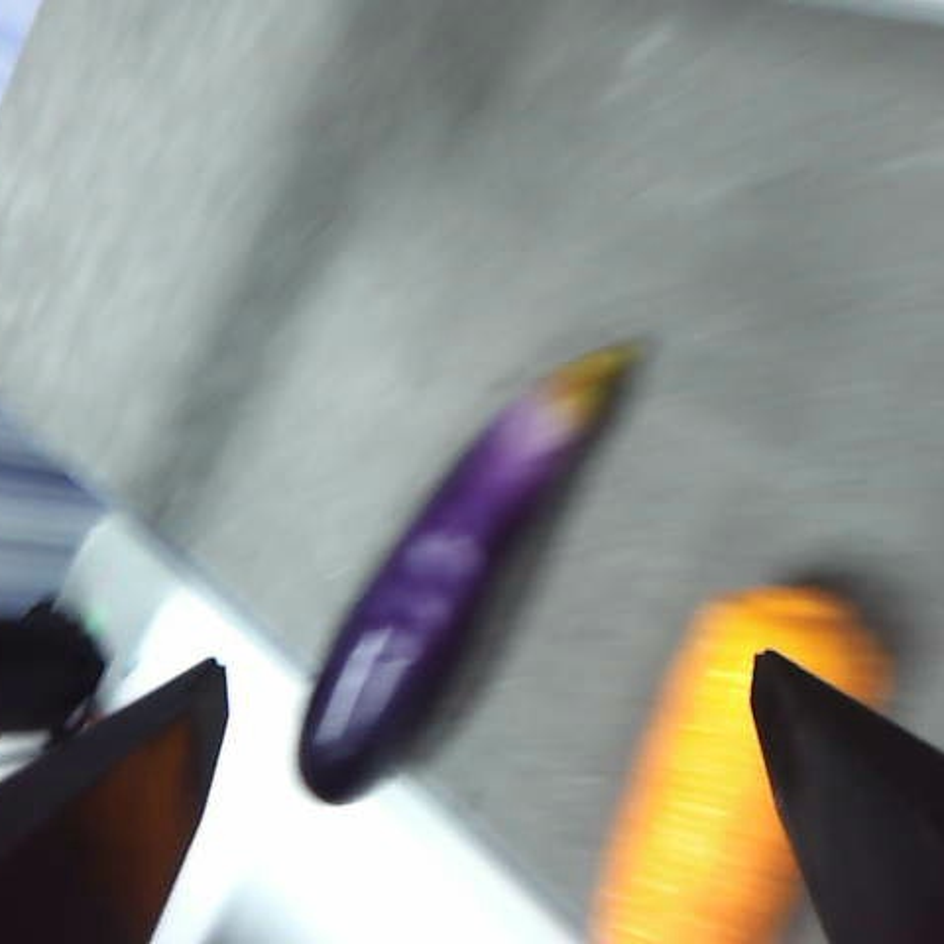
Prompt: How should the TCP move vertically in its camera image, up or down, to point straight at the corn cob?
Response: Down

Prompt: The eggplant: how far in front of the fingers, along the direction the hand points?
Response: 169 millimetres

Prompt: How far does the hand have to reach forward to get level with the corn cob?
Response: 86 millimetres

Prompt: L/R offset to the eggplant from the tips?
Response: Left: 16 millimetres

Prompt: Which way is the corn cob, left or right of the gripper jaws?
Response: Right

